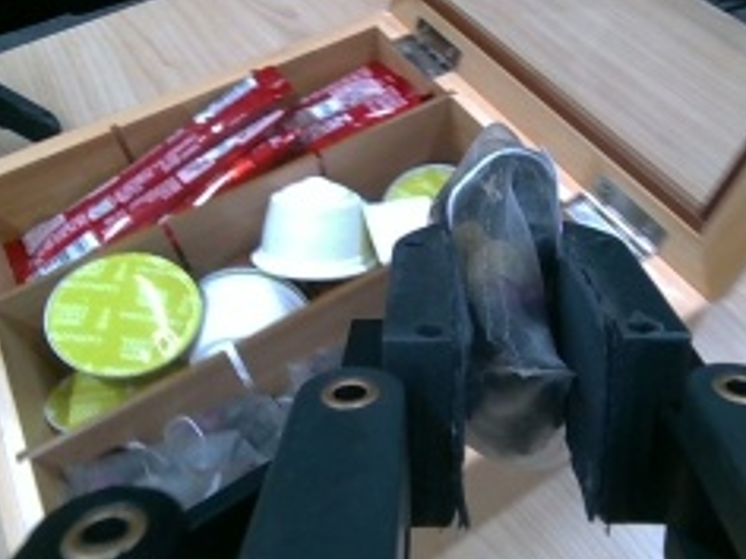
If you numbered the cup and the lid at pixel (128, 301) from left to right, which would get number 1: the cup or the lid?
the lid
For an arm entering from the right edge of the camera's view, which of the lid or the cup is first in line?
the cup
